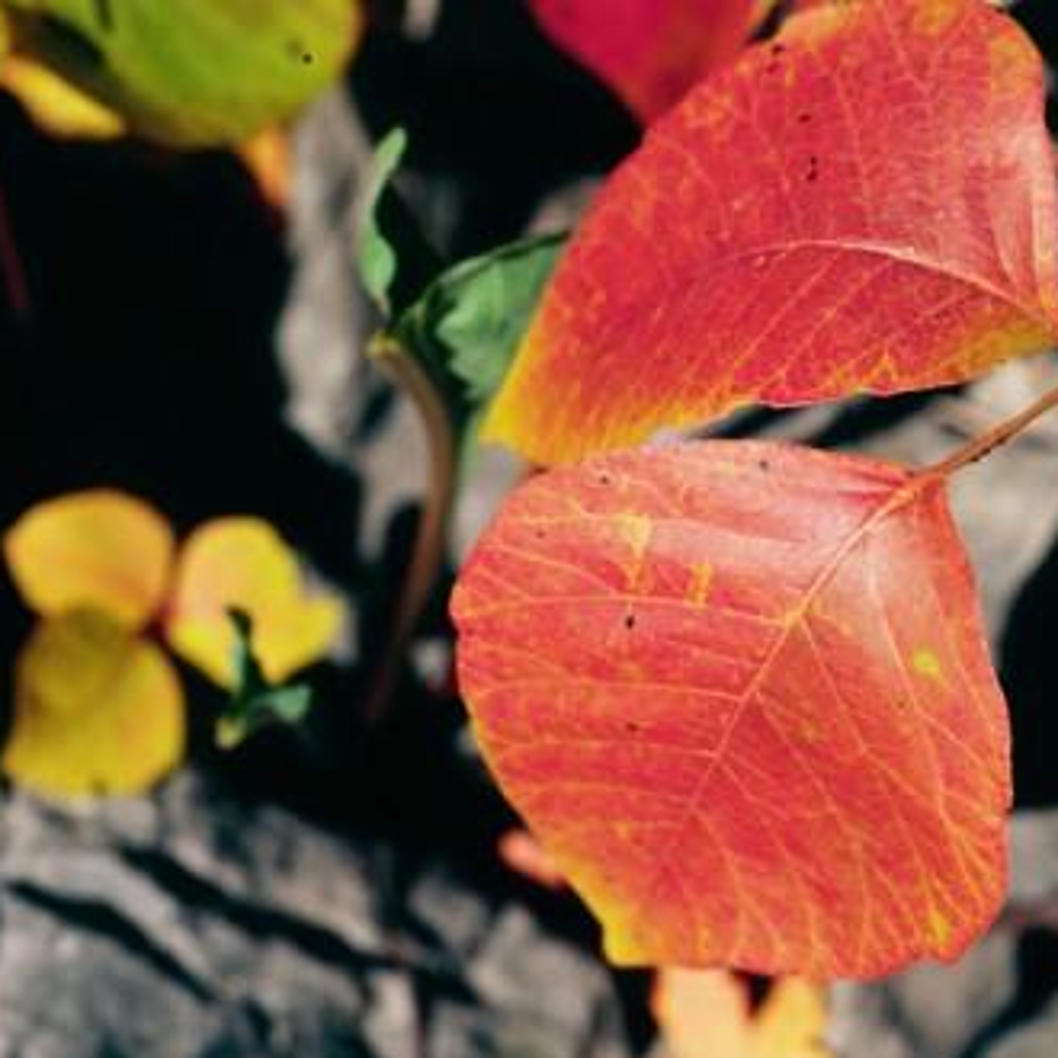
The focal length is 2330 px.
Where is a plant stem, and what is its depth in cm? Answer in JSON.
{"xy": [428, 517], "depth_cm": 32.6}
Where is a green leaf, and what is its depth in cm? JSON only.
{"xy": [392, 235], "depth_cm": 26.7}
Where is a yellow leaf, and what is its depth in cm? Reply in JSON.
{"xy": [94, 710], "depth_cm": 32.0}
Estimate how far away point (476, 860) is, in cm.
36.5
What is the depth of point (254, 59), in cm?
29.7
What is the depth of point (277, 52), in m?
0.30
